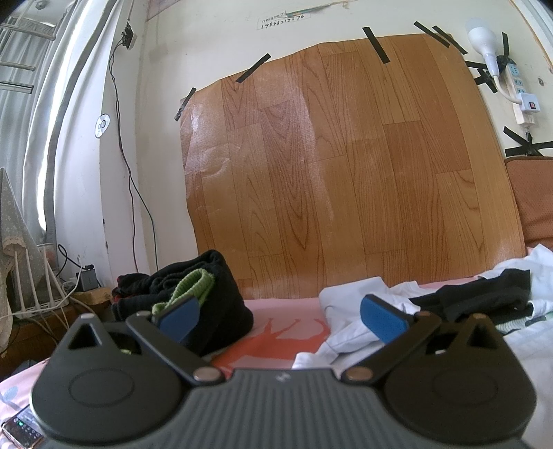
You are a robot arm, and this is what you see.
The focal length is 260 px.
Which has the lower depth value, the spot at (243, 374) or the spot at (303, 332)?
spot at (243, 374)
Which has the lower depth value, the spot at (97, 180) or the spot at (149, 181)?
spot at (97, 180)
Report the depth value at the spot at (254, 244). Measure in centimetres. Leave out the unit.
50.5
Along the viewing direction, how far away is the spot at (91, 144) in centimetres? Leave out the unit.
43.6
